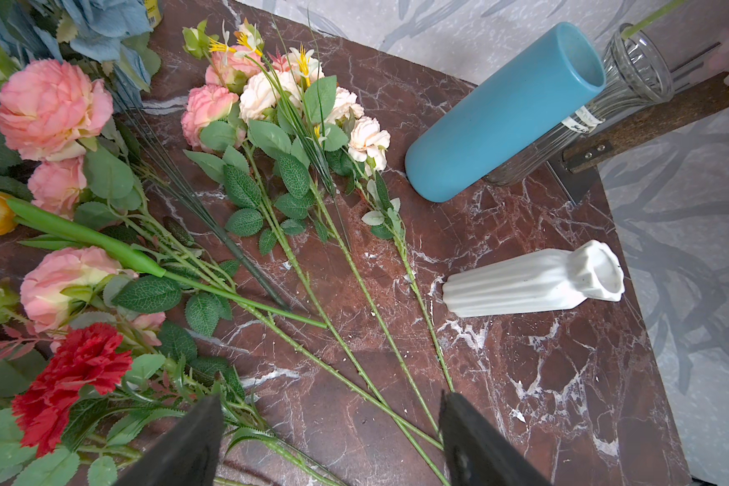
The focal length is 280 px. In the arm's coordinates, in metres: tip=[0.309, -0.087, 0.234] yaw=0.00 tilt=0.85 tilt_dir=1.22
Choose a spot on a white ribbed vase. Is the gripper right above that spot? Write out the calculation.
White ribbed vase: at (549, 279)
Going straight down, the gripper lands at: (253, 367)
Error right in the image ≈ 0.258 m
Error up in the image ≈ 0.076 m
Image right, in the arm's axes = (cos(yaw), sin(yaw)) = (cos(0.00), sin(0.00)) = (1.000, 0.000)
Image up, in the arm's axes = (-sin(yaw), cos(yaw)) = (0.000, 1.000)
Move = error right · image right + error up · image up = 0.258 · (1.000, 0.000) + 0.076 · (0.000, 1.000) = (0.258, 0.076) m
Target = tip + move = (0.309, -0.087) + (0.258, 0.076) = (0.567, -0.011) m
Length of the move = √(0.258² + 0.076²) = 0.269 m
Lined up (within 0.02 m)? 0.269 ≥ 0.02, so no
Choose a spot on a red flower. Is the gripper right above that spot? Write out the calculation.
Red flower: at (87, 361)
Going straight down, the gripper lands at: (253, 367)
Error right in the image ≈ -0.114 m
Error up in the image ≈ 0.011 m
Image right, in the arm's axes = (cos(yaw), sin(yaw)) = (cos(0.00), sin(0.00)) = (1.000, 0.000)
Image up, in the arm's axes = (-sin(yaw), cos(yaw)) = (0.000, 1.000)
Move = error right · image right + error up · image up = -0.114 · (1.000, 0.000) + 0.011 · (0.000, 1.000) = (-0.114, 0.011) m
Target = tip + move = (0.309, -0.087) + (-0.114, 0.011) = (0.195, -0.076) m
Length of the move = √((-0.114)² + 0.011²) = 0.115 m
Lined up (within 0.02 m)? 0.115 ≥ 0.02, so no
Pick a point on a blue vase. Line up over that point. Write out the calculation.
Blue vase: at (555, 77)
Going straight down, the gripper lands at: (253, 367)
Error right in the image ≈ 0.223 m
Error up in the image ≈ 0.235 m
Image right, in the arm's axes = (cos(yaw), sin(yaw)) = (cos(0.00), sin(0.00)) = (1.000, 0.000)
Image up, in the arm's axes = (-sin(yaw), cos(yaw)) = (0.000, 1.000)
Move = error right · image right + error up · image up = 0.223 · (1.000, 0.000) + 0.235 · (0.000, 1.000) = (0.223, 0.235) m
Target = tip + move = (0.309, -0.087) + (0.223, 0.235) = (0.532, 0.148) m
Length of the move = √(0.223² + 0.235²) = 0.324 m
Already lined up (within 0.02 m)? 0.324 ≥ 0.02, so no
